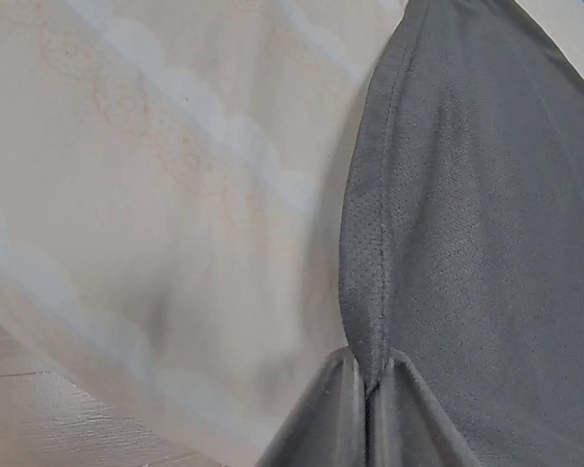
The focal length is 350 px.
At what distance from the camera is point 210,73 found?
0.122 meters

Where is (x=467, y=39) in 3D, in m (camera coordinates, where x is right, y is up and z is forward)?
(0.121, 0.136, 0.204)

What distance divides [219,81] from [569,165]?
0.872 ft

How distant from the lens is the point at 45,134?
95 millimetres

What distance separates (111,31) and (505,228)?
0.653ft

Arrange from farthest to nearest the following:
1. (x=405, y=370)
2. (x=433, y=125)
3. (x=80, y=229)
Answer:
1. (x=433, y=125)
2. (x=80, y=229)
3. (x=405, y=370)

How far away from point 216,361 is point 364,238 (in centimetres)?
6.0

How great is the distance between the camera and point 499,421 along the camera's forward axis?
13.2 cm

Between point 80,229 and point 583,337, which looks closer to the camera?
point 80,229

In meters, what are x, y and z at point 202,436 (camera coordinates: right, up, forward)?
(-0.030, -0.065, 0.109)

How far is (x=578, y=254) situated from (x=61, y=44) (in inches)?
11.89

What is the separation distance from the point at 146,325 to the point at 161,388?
2.0 centimetres

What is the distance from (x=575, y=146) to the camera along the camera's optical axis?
23.9cm

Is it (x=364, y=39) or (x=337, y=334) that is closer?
(x=337, y=334)

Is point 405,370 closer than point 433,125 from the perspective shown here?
Yes

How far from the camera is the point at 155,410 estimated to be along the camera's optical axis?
0.342 feet

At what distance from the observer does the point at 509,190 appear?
0.579ft

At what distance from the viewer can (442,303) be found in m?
0.135

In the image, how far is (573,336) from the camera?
0.172 m

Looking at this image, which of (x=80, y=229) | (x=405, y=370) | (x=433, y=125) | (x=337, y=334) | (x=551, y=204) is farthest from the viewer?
(x=551, y=204)

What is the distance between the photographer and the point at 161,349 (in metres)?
0.102

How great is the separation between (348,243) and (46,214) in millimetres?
92

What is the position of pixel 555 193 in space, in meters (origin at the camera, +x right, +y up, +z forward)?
(0.181, 0.022, 0.201)
